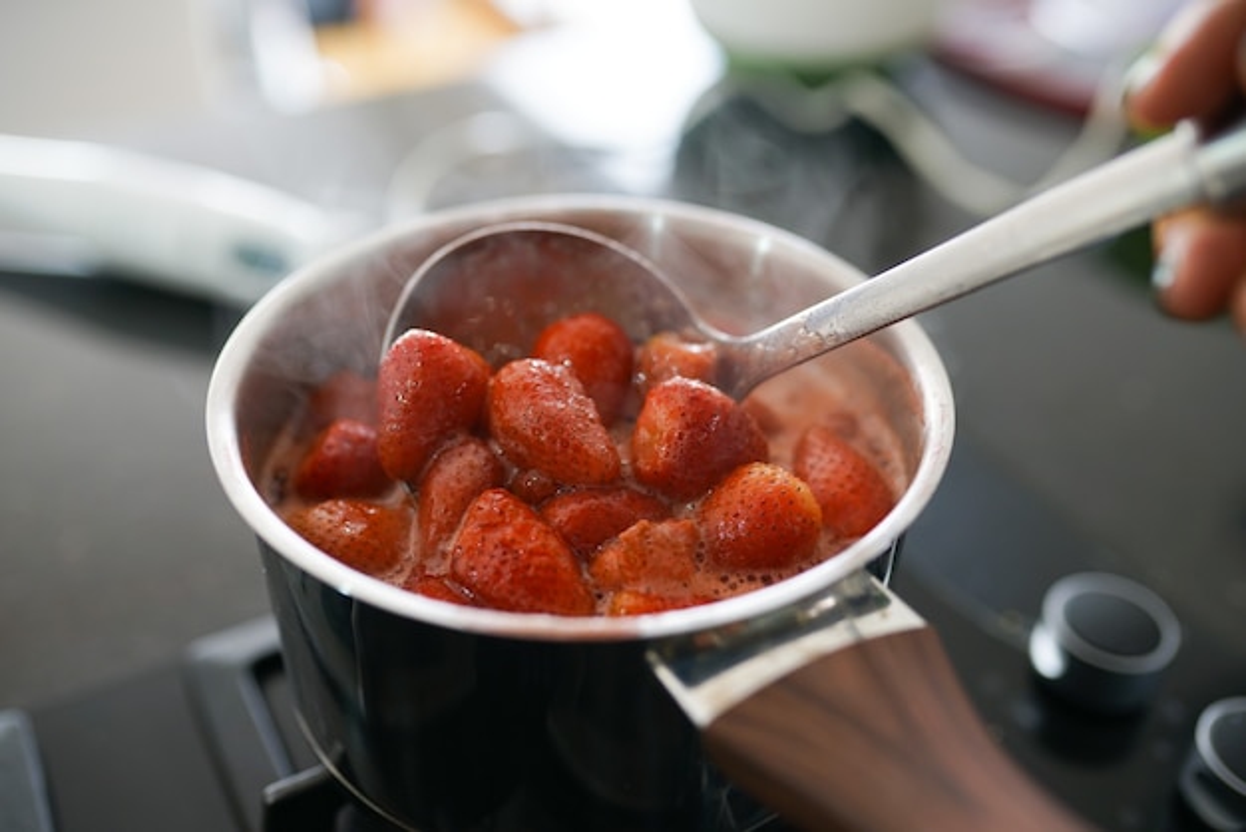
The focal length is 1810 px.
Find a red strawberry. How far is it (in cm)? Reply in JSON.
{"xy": [424, 399], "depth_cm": 37.4}
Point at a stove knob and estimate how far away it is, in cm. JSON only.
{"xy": [1103, 641], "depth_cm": 42.4}
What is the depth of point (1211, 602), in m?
0.46
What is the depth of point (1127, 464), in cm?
51.1
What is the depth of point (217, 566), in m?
0.46
